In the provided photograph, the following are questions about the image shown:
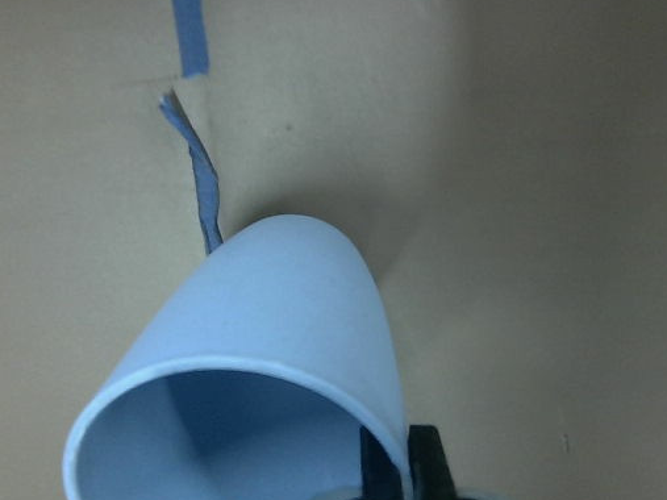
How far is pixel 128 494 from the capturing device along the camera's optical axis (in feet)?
0.519

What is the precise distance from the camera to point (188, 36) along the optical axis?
0.698 ft

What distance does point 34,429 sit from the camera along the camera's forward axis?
27.0 cm

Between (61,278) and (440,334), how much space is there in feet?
0.501

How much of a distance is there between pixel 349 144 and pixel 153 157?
7.3cm

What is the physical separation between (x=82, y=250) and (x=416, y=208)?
0.131m

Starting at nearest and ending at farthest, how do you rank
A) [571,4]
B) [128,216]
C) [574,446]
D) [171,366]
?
[171,366] → [571,4] → [128,216] → [574,446]

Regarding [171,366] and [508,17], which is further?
[508,17]

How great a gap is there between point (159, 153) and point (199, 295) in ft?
0.292

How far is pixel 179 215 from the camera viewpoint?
234mm

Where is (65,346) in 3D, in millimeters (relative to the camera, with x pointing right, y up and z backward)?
(-111, -40, -256)

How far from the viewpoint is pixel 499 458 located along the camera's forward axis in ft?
0.859

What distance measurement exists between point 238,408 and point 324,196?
8.2 cm

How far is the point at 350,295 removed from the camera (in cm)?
17.5

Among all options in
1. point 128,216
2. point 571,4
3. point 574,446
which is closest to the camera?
point 571,4

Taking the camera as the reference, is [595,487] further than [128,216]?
Yes

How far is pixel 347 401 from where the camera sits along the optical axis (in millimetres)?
131

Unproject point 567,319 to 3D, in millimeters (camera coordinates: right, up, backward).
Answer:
(93, -27, -239)

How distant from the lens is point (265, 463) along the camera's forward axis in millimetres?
191

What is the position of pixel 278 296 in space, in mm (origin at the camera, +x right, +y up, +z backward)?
(-14, -12, -154)

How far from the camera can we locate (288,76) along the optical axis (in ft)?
0.707

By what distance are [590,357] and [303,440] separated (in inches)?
4.88

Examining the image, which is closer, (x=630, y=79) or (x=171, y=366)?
(x=171, y=366)
